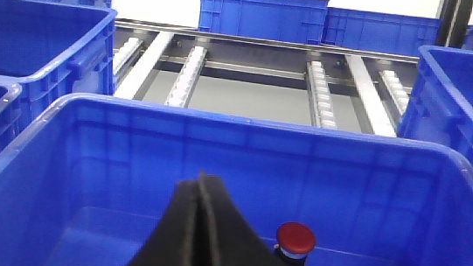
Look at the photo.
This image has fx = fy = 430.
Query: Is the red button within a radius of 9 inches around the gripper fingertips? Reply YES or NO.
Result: NO
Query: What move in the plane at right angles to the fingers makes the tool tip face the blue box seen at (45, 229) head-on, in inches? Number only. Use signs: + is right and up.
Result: (-6.4, -9.0)
